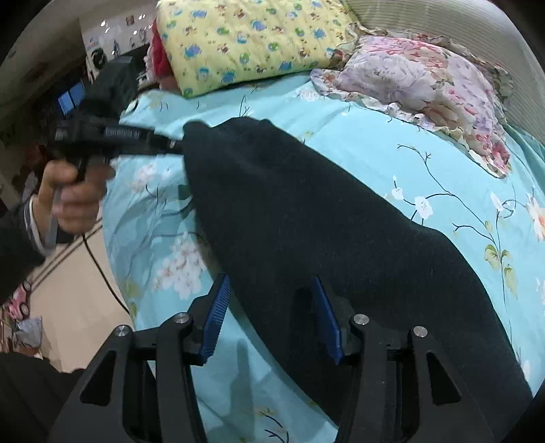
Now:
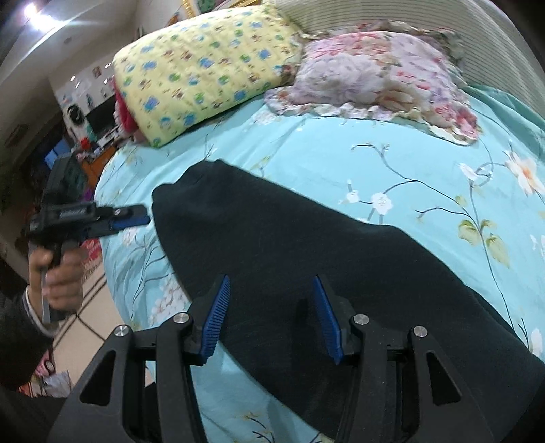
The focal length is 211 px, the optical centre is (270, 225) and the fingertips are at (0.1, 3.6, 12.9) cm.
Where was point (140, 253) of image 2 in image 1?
[151, 204]
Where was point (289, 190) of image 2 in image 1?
[342, 169]
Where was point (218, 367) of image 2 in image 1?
[229, 348]
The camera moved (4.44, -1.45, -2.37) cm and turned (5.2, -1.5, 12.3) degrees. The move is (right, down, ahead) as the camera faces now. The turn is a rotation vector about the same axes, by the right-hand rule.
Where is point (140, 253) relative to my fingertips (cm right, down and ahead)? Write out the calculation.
In image 1: (151, 204)
Lens distortion: too large to triangulate
Estimated depth ≈ 27.0 cm
Right of the camera ≈ -19.6 cm
Down from the camera ≈ 4.2 cm
Offset = (right, down, depth) - fingertips = (-19.6, 4.2, 27.0) - (0.1, 3.6, 12.9) = (-19.7, 0.6, 14.1) cm
Between the fingers? no
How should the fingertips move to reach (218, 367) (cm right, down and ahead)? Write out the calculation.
In image 1: (229, 348)
Lens distortion: too large to triangulate
Estimated depth ≈ 14.6 cm
Right of the camera ≈ -4.5 cm
Down from the camera ≈ 12.2 cm
Offset = (right, down, depth) - fingertips = (-4.5, 12.2, 14.6) - (0.1, 3.6, 12.9) = (-4.6, 8.6, 1.7) cm
Between the fingers? no
